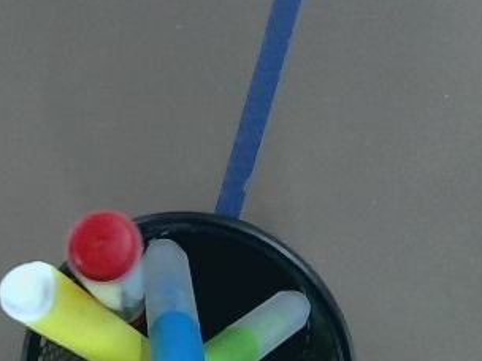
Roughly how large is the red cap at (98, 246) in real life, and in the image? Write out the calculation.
Real span ≈ 1.6 cm
Endpoints: (68, 246), (141, 246)
Apparent span = 141 − 68 = 73 px
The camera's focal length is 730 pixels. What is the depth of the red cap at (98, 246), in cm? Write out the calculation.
Distance from the camera = focal length × real span / apparent span = 730 × 1.6 / 73 = 16.0 cm
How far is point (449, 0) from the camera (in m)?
0.269
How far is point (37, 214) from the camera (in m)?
0.298
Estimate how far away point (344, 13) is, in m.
0.275
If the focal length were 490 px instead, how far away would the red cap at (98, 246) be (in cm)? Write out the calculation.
Distance from the camera = focal length × real span / apparent span = 490 × 1.6 / 73 = 10.7 cm
